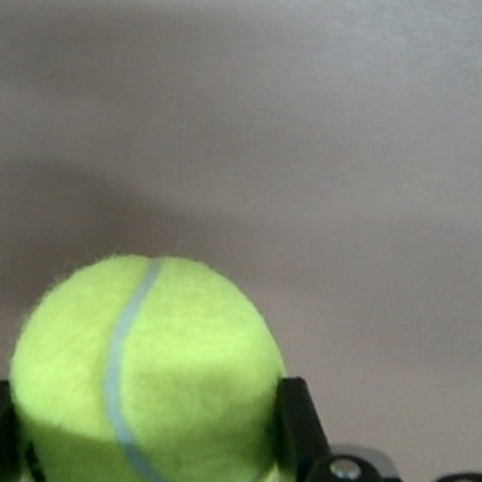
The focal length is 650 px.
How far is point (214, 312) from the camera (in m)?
0.140
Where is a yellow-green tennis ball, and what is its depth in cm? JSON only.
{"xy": [147, 367], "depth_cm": 12.8}
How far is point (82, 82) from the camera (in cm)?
26.5
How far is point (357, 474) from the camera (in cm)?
11.1
